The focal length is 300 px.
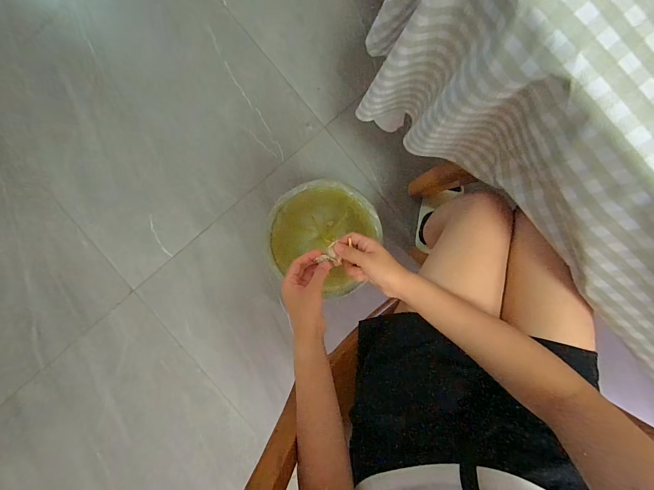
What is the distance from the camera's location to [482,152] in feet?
1.388

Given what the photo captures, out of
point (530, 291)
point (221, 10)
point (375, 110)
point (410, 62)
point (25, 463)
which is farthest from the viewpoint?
point (25, 463)

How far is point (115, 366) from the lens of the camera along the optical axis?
994 mm

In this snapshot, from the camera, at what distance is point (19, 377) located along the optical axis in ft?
3.244

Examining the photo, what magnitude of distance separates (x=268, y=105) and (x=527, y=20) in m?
0.829

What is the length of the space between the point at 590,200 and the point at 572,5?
6.01 inches

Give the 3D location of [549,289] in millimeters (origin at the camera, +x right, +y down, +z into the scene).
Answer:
(304, 60, 410)

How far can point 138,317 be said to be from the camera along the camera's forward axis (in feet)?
3.213

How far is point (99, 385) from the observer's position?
100.0 cm

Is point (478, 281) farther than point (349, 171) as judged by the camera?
No

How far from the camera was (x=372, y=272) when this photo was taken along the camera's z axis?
422 mm

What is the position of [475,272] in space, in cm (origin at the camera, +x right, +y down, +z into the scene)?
(21.8, 4.0, 43.7)

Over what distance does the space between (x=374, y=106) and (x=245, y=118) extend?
1.905 ft

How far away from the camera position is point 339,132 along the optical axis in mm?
936

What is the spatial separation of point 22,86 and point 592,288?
5.139ft

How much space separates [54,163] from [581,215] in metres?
1.379

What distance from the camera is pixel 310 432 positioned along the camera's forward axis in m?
0.377

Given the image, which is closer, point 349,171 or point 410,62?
point 410,62

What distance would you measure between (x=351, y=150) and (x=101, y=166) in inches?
32.84

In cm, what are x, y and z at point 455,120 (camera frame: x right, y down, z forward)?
(15.5, -15.0, 36.0)

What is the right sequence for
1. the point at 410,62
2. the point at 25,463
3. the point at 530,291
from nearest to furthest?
1. the point at 410,62
2. the point at 530,291
3. the point at 25,463

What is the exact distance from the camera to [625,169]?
0.229m

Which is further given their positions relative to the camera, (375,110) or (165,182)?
(165,182)
